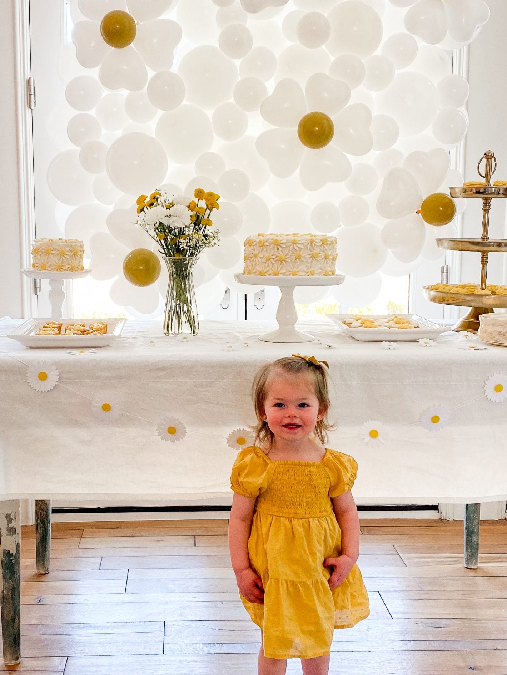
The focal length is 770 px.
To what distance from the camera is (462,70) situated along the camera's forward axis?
9.09ft

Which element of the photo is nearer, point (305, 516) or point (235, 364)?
point (305, 516)

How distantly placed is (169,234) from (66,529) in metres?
1.32

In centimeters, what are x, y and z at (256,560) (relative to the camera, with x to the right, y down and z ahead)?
(1, 46, 162)

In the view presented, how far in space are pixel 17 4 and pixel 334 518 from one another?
2.09 metres

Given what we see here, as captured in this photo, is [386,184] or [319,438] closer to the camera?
[319,438]

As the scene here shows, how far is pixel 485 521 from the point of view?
2.96 metres

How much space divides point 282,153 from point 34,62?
1048mm

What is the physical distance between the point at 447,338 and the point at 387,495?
49 centimetres

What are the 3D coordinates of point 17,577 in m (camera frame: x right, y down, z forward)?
(-0.59, 0.60, 1.98)

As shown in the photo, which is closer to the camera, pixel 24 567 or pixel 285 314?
pixel 285 314

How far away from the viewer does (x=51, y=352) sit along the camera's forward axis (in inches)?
76.2

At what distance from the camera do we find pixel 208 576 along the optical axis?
249 centimetres

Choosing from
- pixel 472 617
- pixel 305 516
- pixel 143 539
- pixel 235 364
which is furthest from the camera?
pixel 143 539

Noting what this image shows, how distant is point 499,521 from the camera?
2976mm

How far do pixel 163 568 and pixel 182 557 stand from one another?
0.10m

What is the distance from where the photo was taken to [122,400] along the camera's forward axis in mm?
1900

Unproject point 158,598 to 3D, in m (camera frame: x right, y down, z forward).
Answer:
(-0.28, 0.78, 2.35)

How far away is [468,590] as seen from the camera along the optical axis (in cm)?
241

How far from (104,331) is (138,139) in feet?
2.11

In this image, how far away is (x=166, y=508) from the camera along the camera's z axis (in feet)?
9.72

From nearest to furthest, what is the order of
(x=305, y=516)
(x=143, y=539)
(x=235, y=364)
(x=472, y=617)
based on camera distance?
(x=305, y=516), (x=235, y=364), (x=472, y=617), (x=143, y=539)

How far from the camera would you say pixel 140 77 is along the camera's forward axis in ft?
7.65
